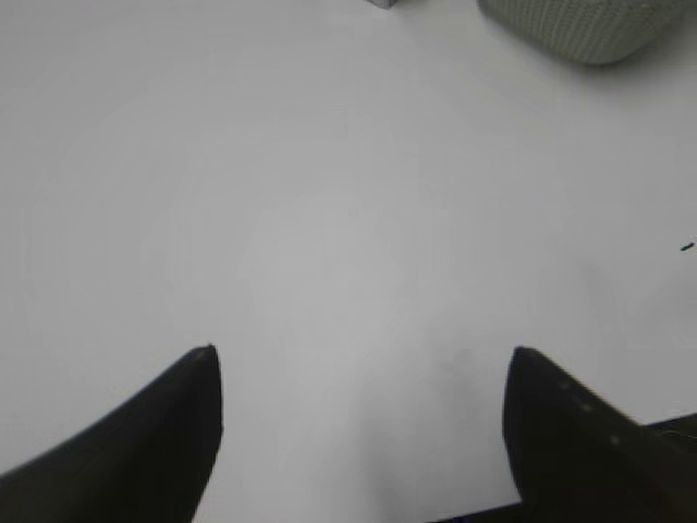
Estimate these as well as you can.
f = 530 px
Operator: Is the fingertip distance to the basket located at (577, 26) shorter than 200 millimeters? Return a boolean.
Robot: false
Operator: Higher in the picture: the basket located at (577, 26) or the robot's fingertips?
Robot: the basket located at (577, 26)
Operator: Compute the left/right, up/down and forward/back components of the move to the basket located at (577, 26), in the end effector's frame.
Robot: right 143 millimeters, up 78 millimeters, forward 274 millimeters
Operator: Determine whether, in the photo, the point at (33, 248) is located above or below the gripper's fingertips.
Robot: above
